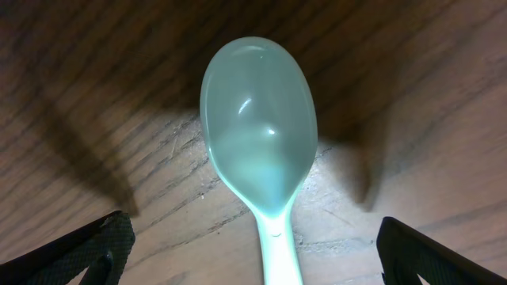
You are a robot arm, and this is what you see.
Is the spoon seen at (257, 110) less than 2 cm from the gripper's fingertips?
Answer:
No.
